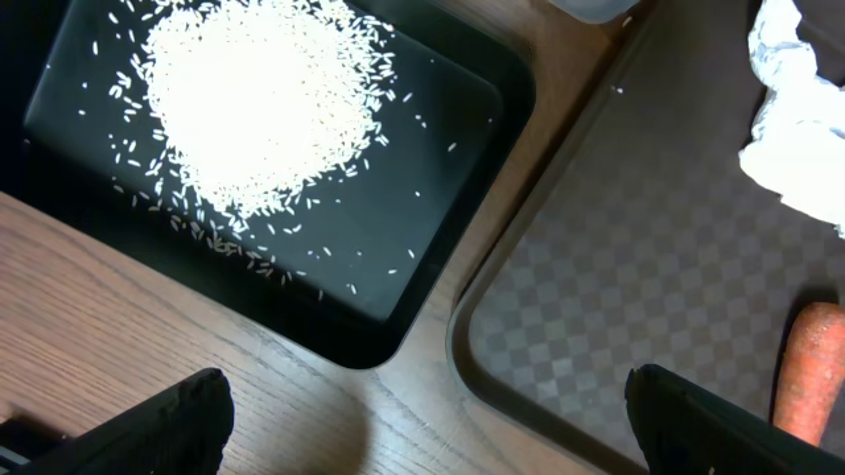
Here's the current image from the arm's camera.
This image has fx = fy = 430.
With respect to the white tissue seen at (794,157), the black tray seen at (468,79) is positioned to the left in the frame.
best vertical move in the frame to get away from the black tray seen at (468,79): down
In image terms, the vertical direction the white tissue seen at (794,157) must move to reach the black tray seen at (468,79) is up.
